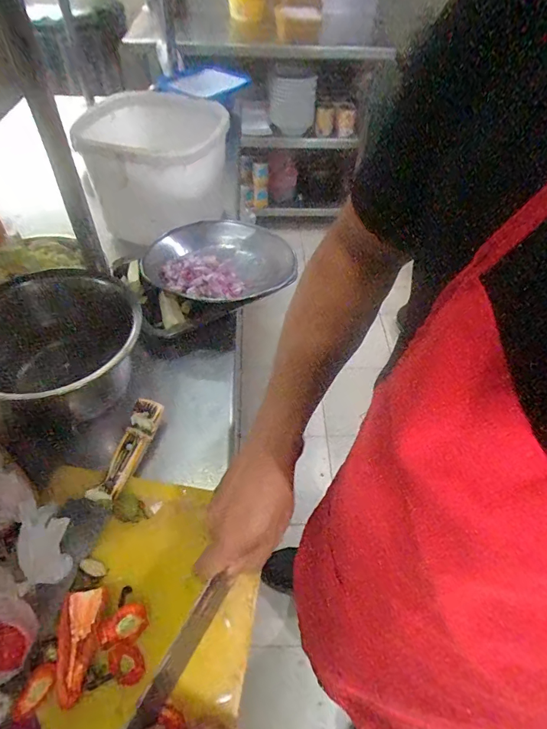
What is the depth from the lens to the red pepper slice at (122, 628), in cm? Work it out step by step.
Edge pixels: (97, 632), (147, 618)
Actual span across the view ≈ 4.4 cm
Span in the image = √((147 − 97)² + (632 − 618)²) = 52 px
Focal length ≈ 420 px
Distance from the camera = focal length × actual span ÷ span in the image = 420 × 4.4 ÷ 52 = 35.5 cm
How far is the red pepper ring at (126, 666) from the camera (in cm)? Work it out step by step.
Edge pixels: (126, 641), (126, 686)
Actual span across the view ≈ 3.7 cm
Span in the image = 686 − 641 = 45 px
Distance from the camera = focal length × actual span ÷ span in the image = 420 × 3.7 ÷ 45 = 34.5 cm
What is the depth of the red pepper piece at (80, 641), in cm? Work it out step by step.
Edge pixels: (86, 590), (62, 708)
Actual span across the view ≈ 10.0 cm
Span in the image = √((86 − 62)² + (708 − 590)²) = 120 px
Distance from the camera = focal length × actual span ÷ span in the image = 420 × 10.0 ÷ 120 = 35.0 cm
